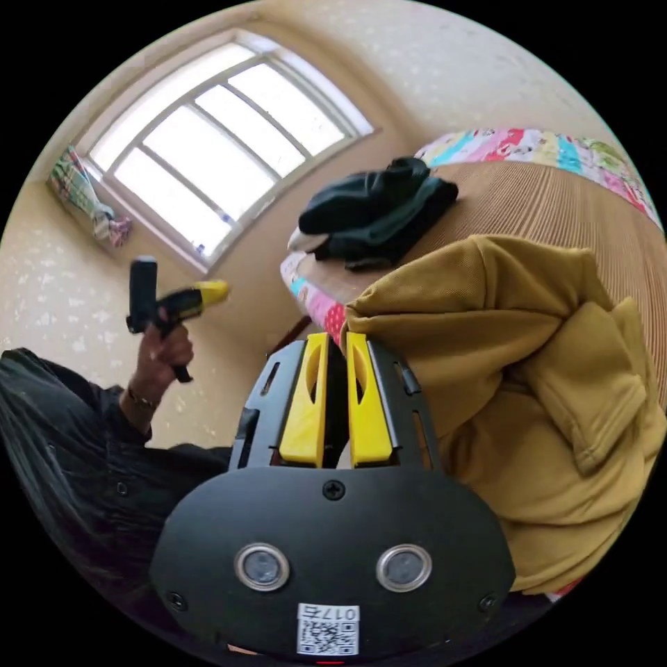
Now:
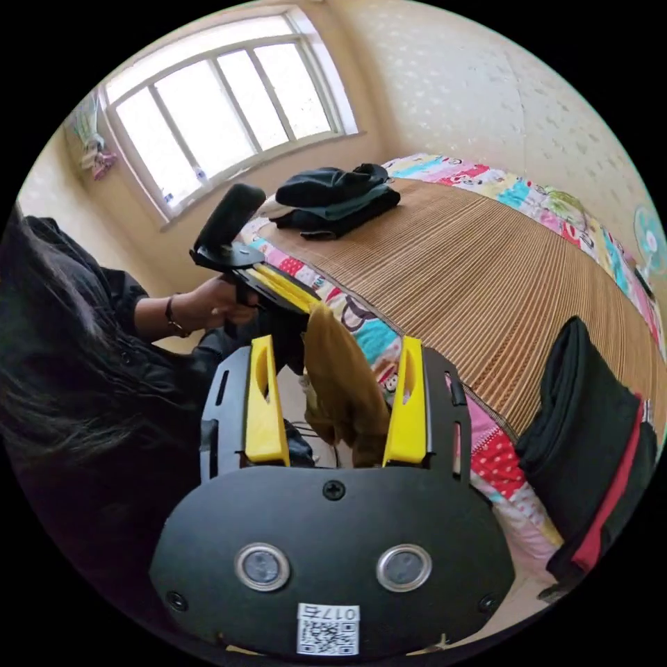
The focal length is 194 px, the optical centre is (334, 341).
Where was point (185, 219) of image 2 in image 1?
[223, 266]
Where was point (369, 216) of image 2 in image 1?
[429, 223]
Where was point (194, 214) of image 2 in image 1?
[231, 259]
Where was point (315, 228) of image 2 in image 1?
[362, 255]
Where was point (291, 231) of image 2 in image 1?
[333, 263]
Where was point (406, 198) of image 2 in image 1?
[464, 188]
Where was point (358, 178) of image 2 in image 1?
[398, 175]
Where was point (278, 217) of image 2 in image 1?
[314, 249]
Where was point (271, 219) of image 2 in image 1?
[307, 251]
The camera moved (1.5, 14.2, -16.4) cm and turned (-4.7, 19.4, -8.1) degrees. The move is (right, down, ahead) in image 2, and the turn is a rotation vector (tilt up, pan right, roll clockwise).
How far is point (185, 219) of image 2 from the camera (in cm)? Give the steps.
Match in image 1: (223, 266)
Lens distortion: too large to triangulate
Estimated depth ≈ 110.1 cm
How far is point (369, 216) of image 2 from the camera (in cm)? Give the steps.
Match in image 1: (429, 223)
Lens distortion: too large to triangulate
Estimated depth ≈ 64.0 cm
